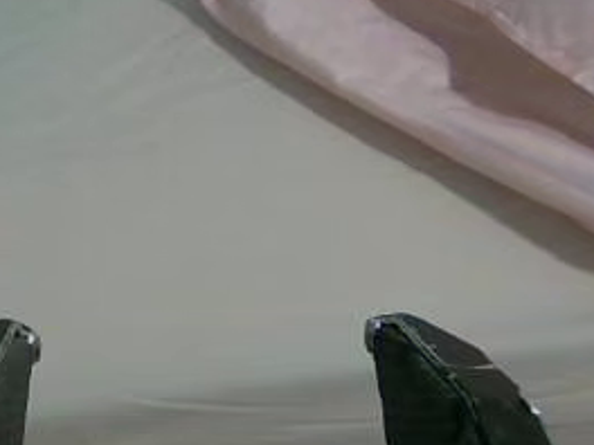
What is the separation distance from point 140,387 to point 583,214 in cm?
19.6

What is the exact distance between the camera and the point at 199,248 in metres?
0.43

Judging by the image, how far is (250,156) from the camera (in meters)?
0.45

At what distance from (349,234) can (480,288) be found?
6.1cm

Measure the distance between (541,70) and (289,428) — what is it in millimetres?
182

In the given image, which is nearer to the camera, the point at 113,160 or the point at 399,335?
the point at 399,335

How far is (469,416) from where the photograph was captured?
0.282 ft

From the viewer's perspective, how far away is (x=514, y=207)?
411 millimetres

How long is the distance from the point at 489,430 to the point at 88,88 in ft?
1.43

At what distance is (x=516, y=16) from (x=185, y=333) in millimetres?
190

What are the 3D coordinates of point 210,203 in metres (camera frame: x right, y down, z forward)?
(-0.042, -0.009, 0.440)

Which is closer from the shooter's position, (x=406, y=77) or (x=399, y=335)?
(x=399, y=335)

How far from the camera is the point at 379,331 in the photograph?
115 mm

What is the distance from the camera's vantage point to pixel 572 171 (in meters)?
0.38

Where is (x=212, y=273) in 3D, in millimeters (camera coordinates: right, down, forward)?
(-39, 24, 421)

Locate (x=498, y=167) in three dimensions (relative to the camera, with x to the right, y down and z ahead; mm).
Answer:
(81, -22, 399)

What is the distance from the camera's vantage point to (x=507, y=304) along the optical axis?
0.40 metres

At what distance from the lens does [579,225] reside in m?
0.40

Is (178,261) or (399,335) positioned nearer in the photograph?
(399,335)

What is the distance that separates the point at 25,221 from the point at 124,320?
80 millimetres

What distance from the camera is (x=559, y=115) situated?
0.39 m
